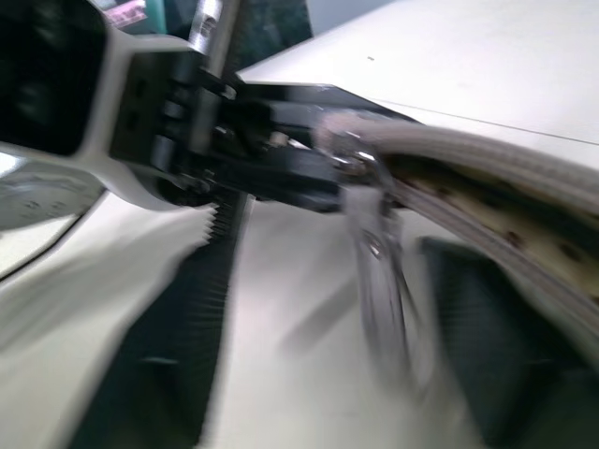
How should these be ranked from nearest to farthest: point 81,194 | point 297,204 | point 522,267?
point 522,267
point 297,204
point 81,194

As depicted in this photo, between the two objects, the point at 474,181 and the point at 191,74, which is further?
the point at 191,74

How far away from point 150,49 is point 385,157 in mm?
84

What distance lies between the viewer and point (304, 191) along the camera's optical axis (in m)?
0.101

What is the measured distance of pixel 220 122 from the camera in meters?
0.109

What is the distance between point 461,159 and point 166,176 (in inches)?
3.33

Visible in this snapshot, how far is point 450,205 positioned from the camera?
66 mm

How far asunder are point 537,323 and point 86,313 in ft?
0.762

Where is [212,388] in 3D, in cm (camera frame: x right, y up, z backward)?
(-1.7, -3.4, -7.7)

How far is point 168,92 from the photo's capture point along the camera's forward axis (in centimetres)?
10.7

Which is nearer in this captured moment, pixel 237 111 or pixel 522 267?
pixel 522 267

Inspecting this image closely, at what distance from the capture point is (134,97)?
0.360 feet

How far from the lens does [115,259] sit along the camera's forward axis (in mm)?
252

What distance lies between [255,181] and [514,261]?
0.066m

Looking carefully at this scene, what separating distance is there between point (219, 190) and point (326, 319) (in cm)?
7.1

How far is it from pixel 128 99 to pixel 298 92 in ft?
0.170

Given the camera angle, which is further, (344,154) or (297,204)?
(297,204)

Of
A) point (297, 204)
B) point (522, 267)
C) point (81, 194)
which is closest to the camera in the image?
point (522, 267)

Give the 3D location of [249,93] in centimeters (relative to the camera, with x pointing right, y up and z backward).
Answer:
(-1.3, 3.8, -10.8)

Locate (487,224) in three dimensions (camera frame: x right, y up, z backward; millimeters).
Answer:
(33, 0, -63)

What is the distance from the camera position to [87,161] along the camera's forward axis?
0.364 ft

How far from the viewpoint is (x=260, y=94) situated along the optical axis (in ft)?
0.348

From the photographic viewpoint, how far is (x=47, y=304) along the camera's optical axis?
24.1 centimetres
